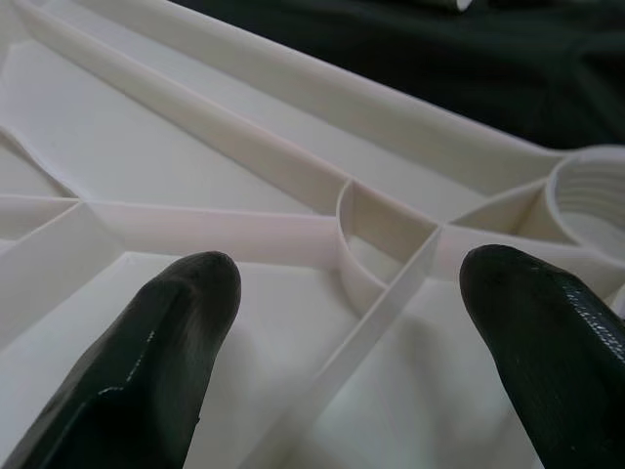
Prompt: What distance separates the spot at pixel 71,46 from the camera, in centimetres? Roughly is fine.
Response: 25 cm

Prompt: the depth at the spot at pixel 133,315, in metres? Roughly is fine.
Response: 0.07 m

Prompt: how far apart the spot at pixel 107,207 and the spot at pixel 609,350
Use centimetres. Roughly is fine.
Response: 15 cm

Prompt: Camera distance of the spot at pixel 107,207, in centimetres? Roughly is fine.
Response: 14 cm

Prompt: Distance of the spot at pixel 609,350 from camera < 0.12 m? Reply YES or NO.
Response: YES

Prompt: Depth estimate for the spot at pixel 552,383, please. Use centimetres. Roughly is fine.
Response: 7 cm

